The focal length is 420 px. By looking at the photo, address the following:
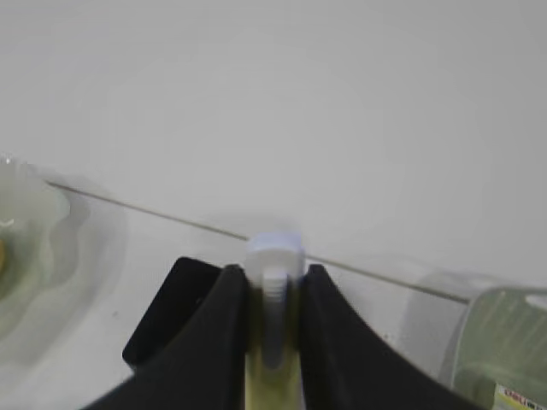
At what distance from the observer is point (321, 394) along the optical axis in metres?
0.079

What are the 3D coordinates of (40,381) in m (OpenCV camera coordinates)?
(-0.189, 0.156, 0.341)

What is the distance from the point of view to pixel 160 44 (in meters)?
0.654

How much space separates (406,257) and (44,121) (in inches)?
18.64

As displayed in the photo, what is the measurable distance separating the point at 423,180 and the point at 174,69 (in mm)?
380

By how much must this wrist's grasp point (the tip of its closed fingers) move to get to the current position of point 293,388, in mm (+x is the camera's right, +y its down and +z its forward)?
(7, 33, 2)

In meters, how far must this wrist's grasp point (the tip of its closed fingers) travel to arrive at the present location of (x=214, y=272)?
0.186

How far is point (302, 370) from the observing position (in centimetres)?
10.7

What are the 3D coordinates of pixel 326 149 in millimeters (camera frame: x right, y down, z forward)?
(61, -48, 503)

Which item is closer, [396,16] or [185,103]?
[185,103]

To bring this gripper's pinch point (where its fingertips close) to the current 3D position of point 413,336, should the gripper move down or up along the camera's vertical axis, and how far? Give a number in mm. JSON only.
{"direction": "down", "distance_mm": 100}

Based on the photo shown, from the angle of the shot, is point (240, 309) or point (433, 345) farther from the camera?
point (433, 345)

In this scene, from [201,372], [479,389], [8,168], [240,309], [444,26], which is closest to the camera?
[201,372]

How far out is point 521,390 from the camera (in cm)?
32.2

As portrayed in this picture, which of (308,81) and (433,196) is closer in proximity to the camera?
(433,196)

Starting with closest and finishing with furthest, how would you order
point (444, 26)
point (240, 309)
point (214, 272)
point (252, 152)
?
point (240, 309)
point (214, 272)
point (252, 152)
point (444, 26)

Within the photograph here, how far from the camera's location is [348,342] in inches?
3.07

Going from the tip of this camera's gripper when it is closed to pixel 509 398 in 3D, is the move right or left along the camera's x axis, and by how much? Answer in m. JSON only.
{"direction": "right", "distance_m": 0.168}

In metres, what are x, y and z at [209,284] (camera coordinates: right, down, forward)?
(-0.046, 0.068, 0.298)

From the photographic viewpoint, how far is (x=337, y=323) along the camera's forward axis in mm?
84

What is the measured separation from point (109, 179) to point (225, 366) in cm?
44.9

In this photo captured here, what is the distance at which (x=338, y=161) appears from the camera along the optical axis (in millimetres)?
491

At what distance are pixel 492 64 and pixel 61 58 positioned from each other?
0.633 metres

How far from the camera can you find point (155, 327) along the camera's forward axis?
10.70 inches

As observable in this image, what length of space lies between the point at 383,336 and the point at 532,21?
0.591m

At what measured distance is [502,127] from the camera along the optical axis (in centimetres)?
51.9

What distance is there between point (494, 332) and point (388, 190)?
0.186 meters
